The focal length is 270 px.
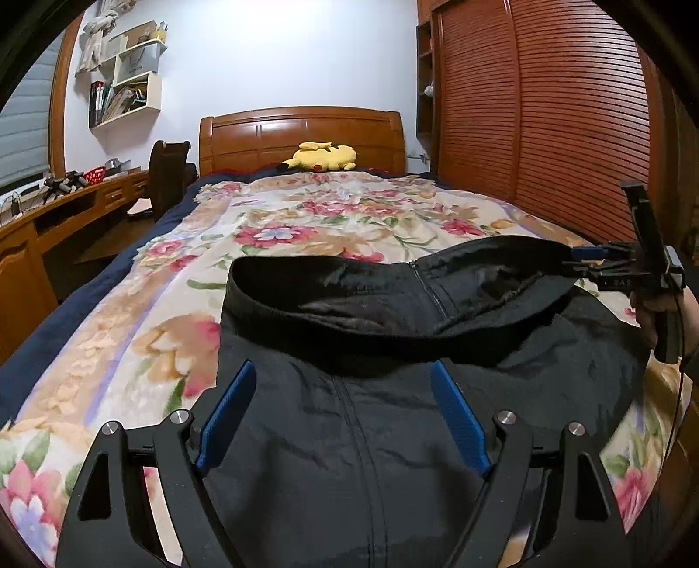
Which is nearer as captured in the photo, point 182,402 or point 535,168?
point 182,402

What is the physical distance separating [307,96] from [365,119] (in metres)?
0.439

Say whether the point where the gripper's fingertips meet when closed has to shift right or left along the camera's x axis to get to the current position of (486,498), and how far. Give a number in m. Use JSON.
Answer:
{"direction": "right", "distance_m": 0.032}

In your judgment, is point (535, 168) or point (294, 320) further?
point (535, 168)

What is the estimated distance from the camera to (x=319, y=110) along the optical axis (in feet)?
5.025

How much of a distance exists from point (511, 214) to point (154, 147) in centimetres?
136.4

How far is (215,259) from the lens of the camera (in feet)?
1.643

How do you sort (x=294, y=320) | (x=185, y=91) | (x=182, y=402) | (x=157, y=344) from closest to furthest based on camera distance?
(x=294, y=320)
(x=182, y=402)
(x=157, y=344)
(x=185, y=91)

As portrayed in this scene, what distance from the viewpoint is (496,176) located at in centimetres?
107.8

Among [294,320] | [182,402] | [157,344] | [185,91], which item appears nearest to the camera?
[294,320]

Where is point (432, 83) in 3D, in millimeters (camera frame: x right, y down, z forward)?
(570, -1351, 1276)

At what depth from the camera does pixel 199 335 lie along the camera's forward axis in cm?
30.3

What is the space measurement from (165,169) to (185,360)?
44.10 inches

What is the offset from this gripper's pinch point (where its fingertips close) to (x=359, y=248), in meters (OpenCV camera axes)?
(0.032, -0.128, 0.423)

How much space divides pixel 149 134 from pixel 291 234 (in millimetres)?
1766

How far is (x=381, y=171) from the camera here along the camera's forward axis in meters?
1.704

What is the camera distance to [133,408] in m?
0.193

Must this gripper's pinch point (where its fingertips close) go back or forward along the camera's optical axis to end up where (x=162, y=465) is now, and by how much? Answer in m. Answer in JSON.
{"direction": "back", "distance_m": 0.084}

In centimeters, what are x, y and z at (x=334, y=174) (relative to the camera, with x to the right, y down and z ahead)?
(-5.2, -67.0, 142.3)

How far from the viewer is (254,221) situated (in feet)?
2.367

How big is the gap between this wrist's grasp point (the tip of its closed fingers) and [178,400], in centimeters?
19.4

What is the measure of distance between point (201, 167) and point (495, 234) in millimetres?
1719

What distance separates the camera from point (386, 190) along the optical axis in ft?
3.873

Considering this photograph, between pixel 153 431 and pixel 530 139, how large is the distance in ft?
4.376

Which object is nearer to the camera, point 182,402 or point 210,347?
point 182,402

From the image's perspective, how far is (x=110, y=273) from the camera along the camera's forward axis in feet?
1.499

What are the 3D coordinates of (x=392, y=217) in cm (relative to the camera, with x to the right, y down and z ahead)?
(14.4, -22.5, 76.4)
